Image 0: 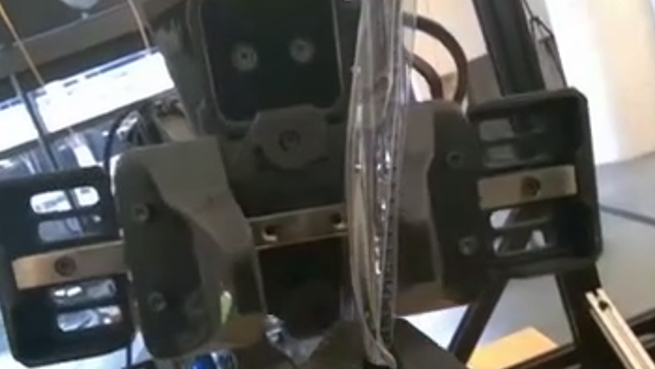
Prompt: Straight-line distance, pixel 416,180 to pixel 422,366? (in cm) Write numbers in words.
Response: nine centimetres

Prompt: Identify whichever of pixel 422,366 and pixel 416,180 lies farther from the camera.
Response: pixel 416,180

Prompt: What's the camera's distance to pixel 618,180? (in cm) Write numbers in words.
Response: four hundred three centimetres

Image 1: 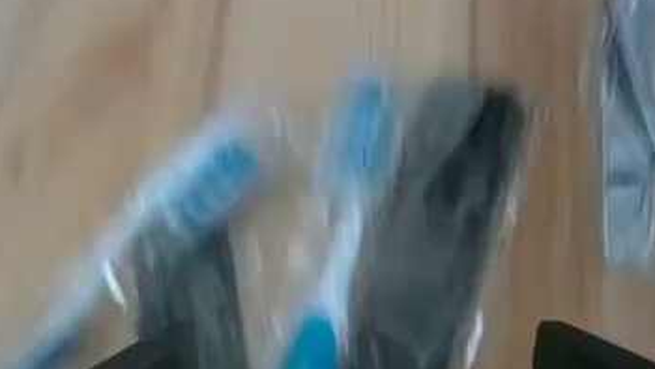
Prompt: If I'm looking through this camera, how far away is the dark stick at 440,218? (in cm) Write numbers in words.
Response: sixteen centimetres

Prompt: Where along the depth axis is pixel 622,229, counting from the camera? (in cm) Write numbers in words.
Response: fifteen centimetres

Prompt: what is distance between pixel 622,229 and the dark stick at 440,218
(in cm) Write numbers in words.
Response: five centimetres

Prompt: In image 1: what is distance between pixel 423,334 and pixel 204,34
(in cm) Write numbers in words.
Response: twelve centimetres

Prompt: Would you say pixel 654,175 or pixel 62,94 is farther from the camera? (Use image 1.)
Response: pixel 62,94

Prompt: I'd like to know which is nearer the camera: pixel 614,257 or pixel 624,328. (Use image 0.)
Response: pixel 624,328

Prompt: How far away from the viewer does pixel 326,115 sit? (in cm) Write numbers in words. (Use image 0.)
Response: twenty-one centimetres

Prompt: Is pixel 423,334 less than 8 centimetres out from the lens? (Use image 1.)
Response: no

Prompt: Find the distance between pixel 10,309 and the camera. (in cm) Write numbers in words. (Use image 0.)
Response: seventeen centimetres

